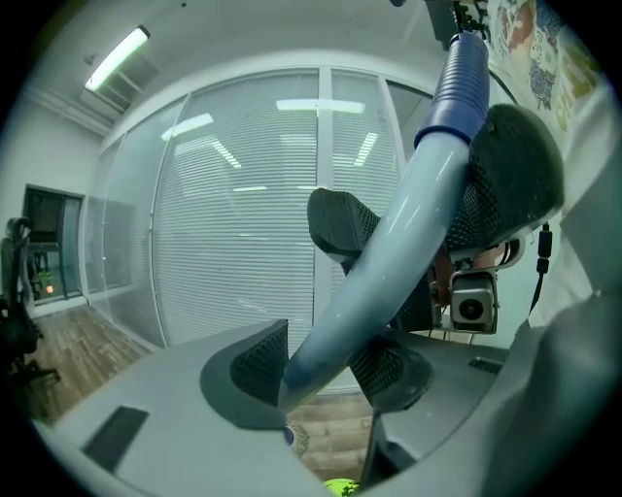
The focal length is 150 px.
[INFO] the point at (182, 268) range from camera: 772 millimeters
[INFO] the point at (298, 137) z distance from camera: 750 millimeters
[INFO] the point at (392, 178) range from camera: 765 millimeters
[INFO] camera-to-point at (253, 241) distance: 770 millimeters
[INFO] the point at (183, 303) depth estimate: 781 millimeters
